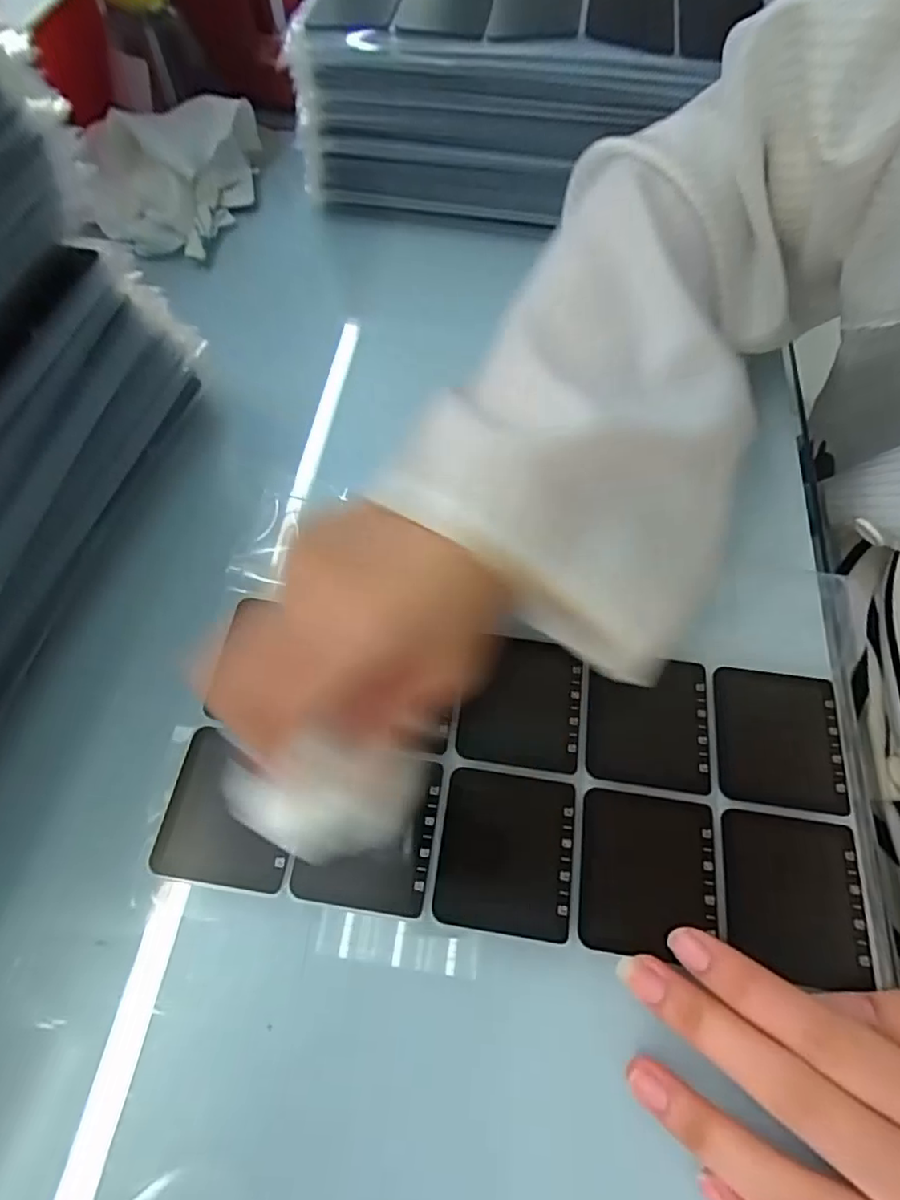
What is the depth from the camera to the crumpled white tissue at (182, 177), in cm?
39.0
